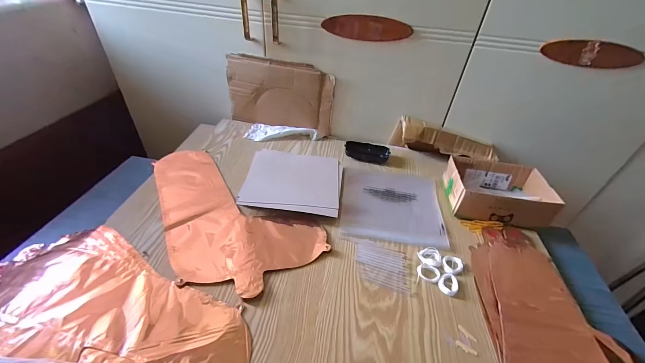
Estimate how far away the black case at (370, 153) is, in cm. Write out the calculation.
Edge pixels: (344, 146), (390, 155)
Real span ≈ 11.5 cm
Span in the image = √((390 - 344)² + (155 - 146)²) = 47 px
Focal length ≈ 280 px
Distance = focal length × real span / span in the image = 280 × 11.5 / 47 = 68.5 cm
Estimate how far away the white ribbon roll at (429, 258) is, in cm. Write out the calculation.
Edge pixels: (418, 256), (441, 256)
Real span ≈ 4.1 cm
Span in the image = 441 - 418 = 23 px
Distance = focal length × real span / span in the image = 280 × 4.1 / 23 = 49.9 cm
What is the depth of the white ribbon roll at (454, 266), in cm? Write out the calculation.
Edge pixels: (442, 264), (463, 264)
Real span ≈ 3.6 cm
Span in the image = 463 - 442 = 21 px
Distance = focal length × real span / span in the image = 280 × 3.6 / 21 = 48.0 cm
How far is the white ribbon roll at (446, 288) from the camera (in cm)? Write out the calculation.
Edge pixels: (448, 273), (448, 295)
Real span ≈ 3.5 cm
Span in the image = 295 - 273 = 22 px
Distance = focal length × real span / span in the image = 280 × 3.5 / 22 = 44.5 cm
